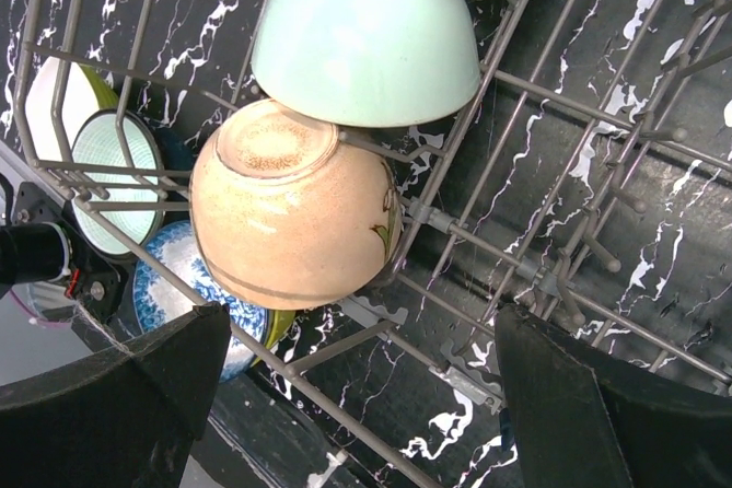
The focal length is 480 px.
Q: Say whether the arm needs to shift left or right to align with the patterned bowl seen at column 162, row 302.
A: Left.
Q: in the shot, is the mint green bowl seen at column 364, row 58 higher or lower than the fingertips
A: Higher.
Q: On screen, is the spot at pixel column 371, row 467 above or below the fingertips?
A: Below.
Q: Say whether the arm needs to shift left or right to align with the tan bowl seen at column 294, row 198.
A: Left.
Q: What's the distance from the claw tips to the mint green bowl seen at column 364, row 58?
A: 117 mm.
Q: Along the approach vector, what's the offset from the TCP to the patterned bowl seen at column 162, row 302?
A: 122 mm.
